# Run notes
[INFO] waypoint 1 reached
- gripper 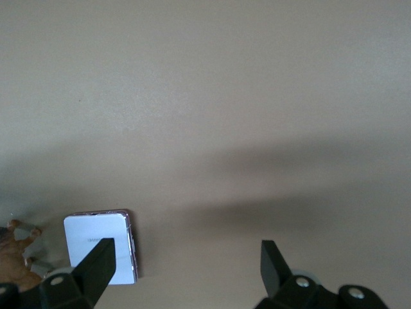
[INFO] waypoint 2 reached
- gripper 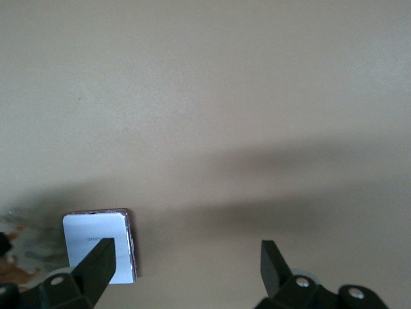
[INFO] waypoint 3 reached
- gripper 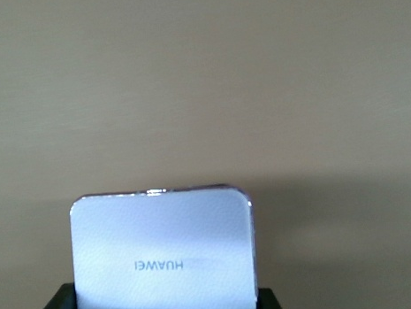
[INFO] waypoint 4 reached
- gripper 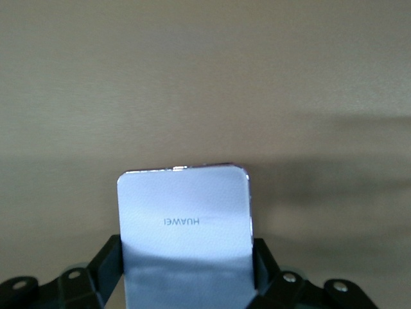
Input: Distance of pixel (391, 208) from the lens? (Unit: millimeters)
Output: Approximately 156 mm.
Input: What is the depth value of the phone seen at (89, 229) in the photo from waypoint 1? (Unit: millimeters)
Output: Its depth is about 276 mm.
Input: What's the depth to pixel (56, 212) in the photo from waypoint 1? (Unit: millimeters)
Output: Estimated at 294 mm.
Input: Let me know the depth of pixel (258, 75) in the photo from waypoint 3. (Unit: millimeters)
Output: It's roughly 206 mm from the lens.
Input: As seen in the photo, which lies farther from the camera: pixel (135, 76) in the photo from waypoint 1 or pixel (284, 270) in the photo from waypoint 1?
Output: Pixel (135, 76) in the photo from waypoint 1 is further.
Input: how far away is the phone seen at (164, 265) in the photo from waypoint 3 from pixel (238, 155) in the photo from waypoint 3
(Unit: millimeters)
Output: That's roughly 94 mm.
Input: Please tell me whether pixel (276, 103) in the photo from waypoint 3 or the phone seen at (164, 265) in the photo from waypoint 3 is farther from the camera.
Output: That would be pixel (276, 103) in the photo from waypoint 3.
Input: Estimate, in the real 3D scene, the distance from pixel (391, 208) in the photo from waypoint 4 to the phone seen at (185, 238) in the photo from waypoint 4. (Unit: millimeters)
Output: Around 131 mm, point to point.
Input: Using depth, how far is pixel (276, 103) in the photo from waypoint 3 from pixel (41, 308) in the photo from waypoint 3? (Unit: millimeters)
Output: They're about 192 mm apart.
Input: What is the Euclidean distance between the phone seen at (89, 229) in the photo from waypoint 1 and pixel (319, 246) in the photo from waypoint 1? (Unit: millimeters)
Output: That's roughly 260 mm.
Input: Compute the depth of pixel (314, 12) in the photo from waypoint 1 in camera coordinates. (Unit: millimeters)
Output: Maybe 255 mm.
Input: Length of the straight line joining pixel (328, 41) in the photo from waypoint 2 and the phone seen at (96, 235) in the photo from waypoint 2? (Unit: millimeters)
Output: roughly 325 mm
